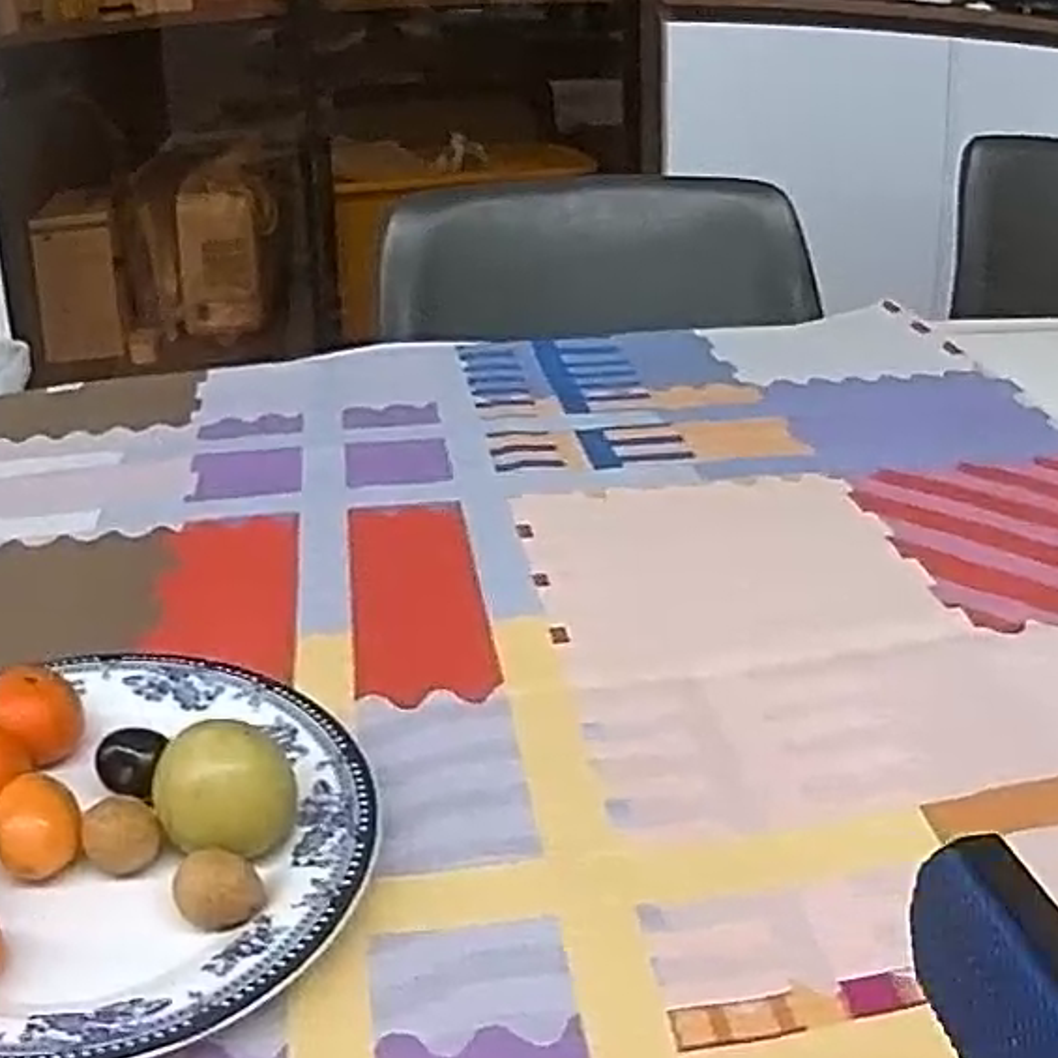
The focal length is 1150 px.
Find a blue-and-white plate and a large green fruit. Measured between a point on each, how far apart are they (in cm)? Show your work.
Blue-and-white plate: at (102, 980), depth ≈ 32.3 cm
Large green fruit: at (227, 785), depth ≈ 36.1 cm
Offset in the image plane ≈ 6.6 cm
Depth offset = 36.1 - 32.3 = 3.8 cm
Straight-line distance = sqrt(offset in the image plane^2 + depth offset^2) = sqrt(6.6^2 + 3.8^2) = 7.6 cm
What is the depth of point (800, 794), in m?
0.396
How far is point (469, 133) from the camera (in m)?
1.528
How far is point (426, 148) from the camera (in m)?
1.498
